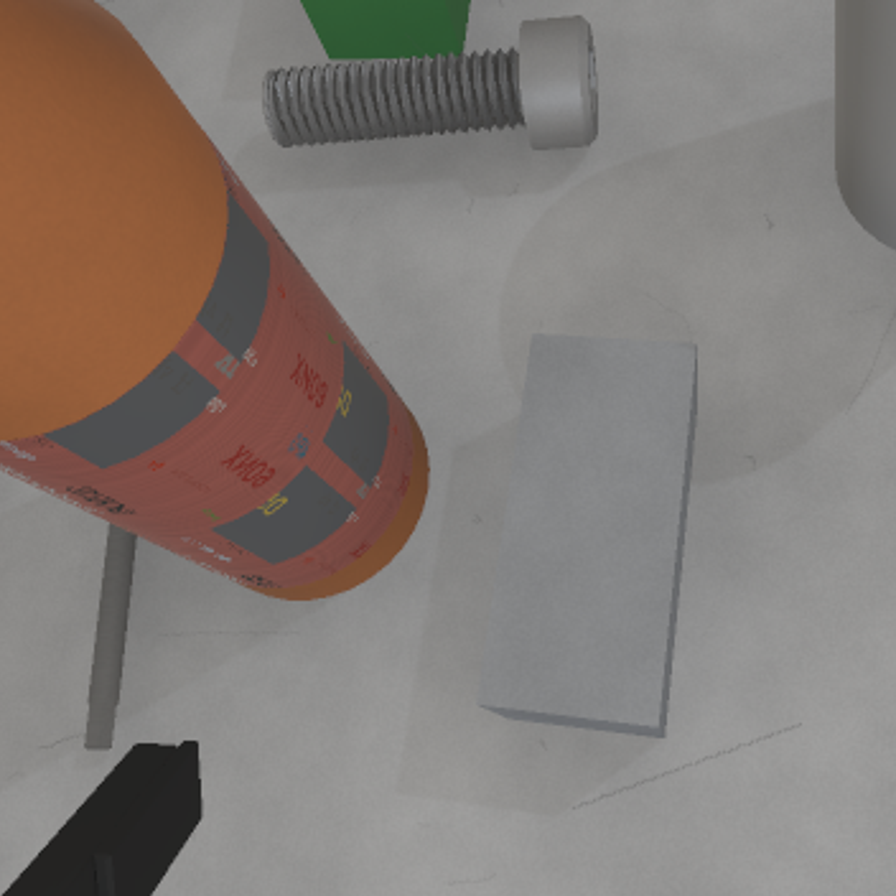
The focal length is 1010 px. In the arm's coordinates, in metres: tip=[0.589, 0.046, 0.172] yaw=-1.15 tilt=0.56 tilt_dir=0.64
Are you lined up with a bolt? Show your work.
Bolt: pixel (446, 92)
Spot straight below the gripper: (643, 797)
Gap right in the picture ~ -0.050 m
Gap up in the picture ~ 0.168 m
Picture right, in the arm's axes = (cos(yaw), sin(yaw)) = (cos(-1.15), sin(-1.15)) = (0.408, -0.913)
Picture up, in the arm's axes = (-sin(yaw), cos(yaw)) = (0.913, 0.408)
Move = gap right * picture right + gap up * picture up = -0.050 * (0.408, -0.913) + 0.168 * (0.913, 0.408) = (0.133, 0.114) m
New position = tip + move = (0.589, 0.046) + (0.133, 0.114) = (0.722, 0.160) m
Length of the move = sqrt(0.133**2 + 0.114**2) = 0.175 m
Lined up (within 0.02 m)? 0.175 >= 0.02, so no
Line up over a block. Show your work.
Block: pixel (594, 535)
Spot straight below the gripper: (643, 797)
Gap right in the picture ~ -0.008 m
Gap up in the picture ~ 0.050 m
Picture right, in the arm's axes = (cos(yaw), sin(yaw)) = (cos(-1.15), sin(-1.15)) = (0.408, -0.913)
Picture up, in the arm's axes = (-sin(yaw), cos(yaw)) = (0.913, 0.408)
Move = gap right * picture right + gap up * picture up = -0.008 * (0.408, -0.913) + 0.050 * (0.913, 0.408) = (0.042, 0.028) m
New position = tip + move = (0.589, 0.046) + (0.042, 0.028) = (0.631, 0.074) m
Length of the move = sqrt(0.042**2 + 0.028**2) = 0.050 m
Lined up before the move (within 0.02 m)? 0.050 >= 0.02, so no
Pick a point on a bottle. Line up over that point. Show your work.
Bottle: pixel (136, 311)
Spot straight below the gripper: (643, 797)
Gap right in the picture ~ -0.057 m
Gap up in the picture ~ 0.056 m
Picture right, in the arm's axes = (cos(yaw), sin(yaw)) = (cos(-1.15), sin(-1.15)) = (0.408, -0.913)
Picture up, in the arm's axes = (-sin(yaw), cos(yaw)) = (0.913, 0.408)
Move = gap right * picture right + gap up * picture up = -0.057 * (0.408, -0.913) + 0.056 * (0.913, 0.408) = (0.028, 0.075) m
New position = tip + move = (0.589, 0.046) + (0.028, 0.075) = (0.617, 0.121) m
Length of the move = sqrt(0.028**2 + 0.075**2) = 0.080 m
Lined up before the move (within 0.02 m)? 0.080 >= 0.02, so no
